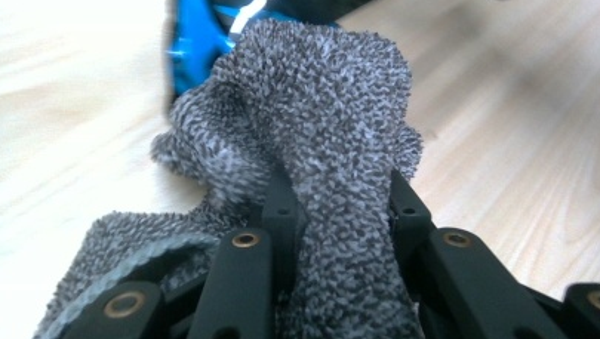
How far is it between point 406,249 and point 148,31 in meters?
0.136

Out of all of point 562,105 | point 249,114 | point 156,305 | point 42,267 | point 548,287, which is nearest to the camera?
point 156,305

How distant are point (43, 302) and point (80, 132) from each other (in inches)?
2.25

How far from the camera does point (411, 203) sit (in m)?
0.070

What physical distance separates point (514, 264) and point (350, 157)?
0.124 m

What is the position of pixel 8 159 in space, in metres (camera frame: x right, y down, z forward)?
(-0.098, -0.003, 0.108)

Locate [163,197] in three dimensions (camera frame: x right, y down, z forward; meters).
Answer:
(-0.049, 0.010, 0.116)

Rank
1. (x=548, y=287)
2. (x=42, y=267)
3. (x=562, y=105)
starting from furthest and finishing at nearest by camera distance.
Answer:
(x=562, y=105), (x=548, y=287), (x=42, y=267)

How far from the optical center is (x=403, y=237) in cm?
6.6

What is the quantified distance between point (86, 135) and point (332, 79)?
0.096 metres

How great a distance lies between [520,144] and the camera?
171 millimetres

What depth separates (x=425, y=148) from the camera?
0.154m

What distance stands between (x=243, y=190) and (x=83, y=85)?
91 millimetres

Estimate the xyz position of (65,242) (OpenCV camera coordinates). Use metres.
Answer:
(-0.076, 0.023, 0.104)

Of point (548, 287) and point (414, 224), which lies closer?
point (414, 224)

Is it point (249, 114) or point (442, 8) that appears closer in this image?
point (249, 114)

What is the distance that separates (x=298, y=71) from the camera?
2.95 inches

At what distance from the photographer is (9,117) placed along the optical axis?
0.113 meters

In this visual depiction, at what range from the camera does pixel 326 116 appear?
0.231 ft

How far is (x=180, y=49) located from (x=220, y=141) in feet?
0.164

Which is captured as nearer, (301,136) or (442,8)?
(301,136)

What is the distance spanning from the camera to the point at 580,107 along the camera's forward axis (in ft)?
0.641

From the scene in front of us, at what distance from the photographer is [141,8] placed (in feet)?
0.463
